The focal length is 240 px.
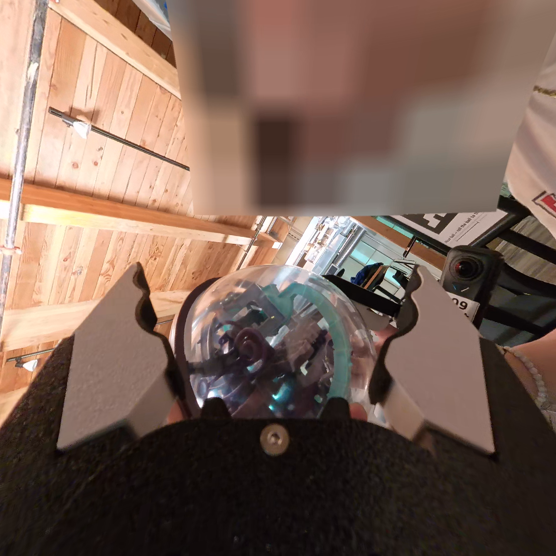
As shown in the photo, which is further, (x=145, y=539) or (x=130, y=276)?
(x=130, y=276)

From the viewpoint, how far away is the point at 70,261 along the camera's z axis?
2.352 meters

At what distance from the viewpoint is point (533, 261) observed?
265.0cm

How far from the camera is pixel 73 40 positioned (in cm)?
154.9

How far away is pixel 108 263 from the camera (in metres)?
2.655

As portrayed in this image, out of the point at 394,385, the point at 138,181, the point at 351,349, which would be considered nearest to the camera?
the point at 394,385

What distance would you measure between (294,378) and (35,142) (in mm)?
2573

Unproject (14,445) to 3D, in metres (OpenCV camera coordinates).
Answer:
(-0.058, 0.037, 0.052)

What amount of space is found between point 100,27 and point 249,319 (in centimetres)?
215.1

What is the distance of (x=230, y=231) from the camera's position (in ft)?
11.533

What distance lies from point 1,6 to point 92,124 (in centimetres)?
63.9

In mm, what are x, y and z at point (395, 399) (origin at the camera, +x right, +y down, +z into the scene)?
(32, 33, 65)

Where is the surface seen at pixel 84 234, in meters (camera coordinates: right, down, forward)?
(-1.894, -0.424, 2.292)

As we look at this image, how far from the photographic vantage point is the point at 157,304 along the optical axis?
3.267 m

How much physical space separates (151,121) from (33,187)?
108.4 centimetres

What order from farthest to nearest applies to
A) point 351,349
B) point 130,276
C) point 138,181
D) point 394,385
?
point 138,181
point 351,349
point 130,276
point 394,385

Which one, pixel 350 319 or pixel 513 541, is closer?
pixel 513 541

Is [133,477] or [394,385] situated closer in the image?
[133,477]

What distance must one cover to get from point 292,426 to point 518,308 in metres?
1.537

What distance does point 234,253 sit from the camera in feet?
14.281

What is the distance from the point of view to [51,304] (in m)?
2.460

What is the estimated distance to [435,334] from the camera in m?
0.081
